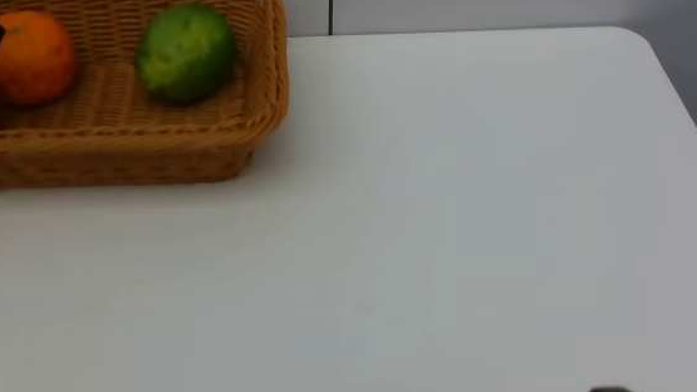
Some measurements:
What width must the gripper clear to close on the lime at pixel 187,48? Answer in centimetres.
6.9

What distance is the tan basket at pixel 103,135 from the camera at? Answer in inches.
19.3

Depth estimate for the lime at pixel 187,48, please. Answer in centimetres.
55.9

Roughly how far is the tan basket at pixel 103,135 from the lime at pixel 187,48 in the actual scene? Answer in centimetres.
11.0

